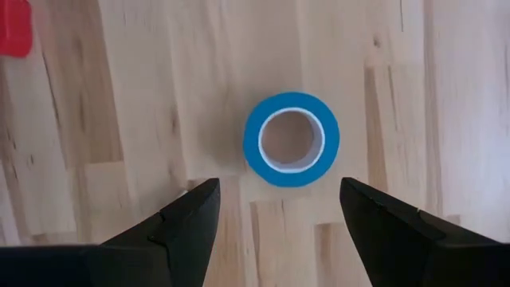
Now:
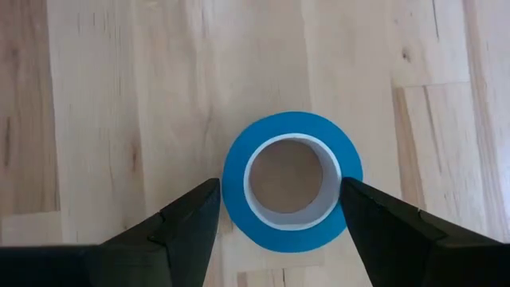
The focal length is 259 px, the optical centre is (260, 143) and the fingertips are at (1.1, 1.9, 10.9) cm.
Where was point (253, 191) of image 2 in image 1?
[264, 147]
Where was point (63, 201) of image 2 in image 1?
[125, 155]
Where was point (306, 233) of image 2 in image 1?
[300, 175]
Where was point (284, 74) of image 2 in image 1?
[282, 60]
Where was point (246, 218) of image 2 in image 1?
[259, 164]
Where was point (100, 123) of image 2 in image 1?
[147, 100]
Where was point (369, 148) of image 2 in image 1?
[345, 115]
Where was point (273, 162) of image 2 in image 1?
[277, 124]
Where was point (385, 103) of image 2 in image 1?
[358, 80]
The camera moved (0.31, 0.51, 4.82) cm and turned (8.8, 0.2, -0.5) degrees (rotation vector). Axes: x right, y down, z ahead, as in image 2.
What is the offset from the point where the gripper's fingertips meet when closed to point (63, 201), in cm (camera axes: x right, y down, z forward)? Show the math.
In image 1: (125, 155)
Lens distortion: small
Without the rotation = (125, 155) rotated by (-8.8, -0.2, 0.5) degrees = (121, 194)
Shift in x = 121 - 63 = 58 px
Pixels from centre = 121 - 260 = -139 px
Depth = (focal length * move right - pixels from centre * move ahead) / shift = (259 * 0.31 - (-139) * 4.82) / 58 = (80.29 - (-669.98)) / 58 = 750.27 / 58 = 12.9 cm
Right of the camera ≈ -10.0 cm
Down from the camera ≈ 2.9 cm
From the fingertips = (right, down, depth) - fingertips = (-10.0, 2.9, 12.9) - (1.1, 1.9, 10.9) = (-11.1, 1.0, 2.0) cm
Would the fingertips close on that exact spot? no
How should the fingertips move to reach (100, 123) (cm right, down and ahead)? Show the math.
In image 1: (147, 100)
Lens distortion: small
Without the rotation = (147, 100) rotated by (-8.8, -0.2, 0.5) degrees = (148, 139)
Shift in x = 148 - 100 = 48 px
Pixels from centre = 148 - 260 = -112 px
Depth = (focal length * move right - pixels from centre * move ahead) / shift = (259 * 0.31 - (-112) * 4.82) / 48 = (80.29 - (-539.84)) / 48 = 620.13 / 48 = 12.9 cm
Right of the camera = (x - centre x) * depth / focal length = (100 - 260) * 12.9 / 259 = -8.0 cm
Down from the camera = (y - centre y) * depth / focal length = (123 - 143) * 12.9 / 259 = -1.0 cm
From the fingertips = (right, down, depth) - fingertips = (-8.0, -1.0, 12.9) - (1.1, 1.9, 10.9) = (-9.1, -2.9, 2.0) cm
Would the fingertips close on that exact spot? no
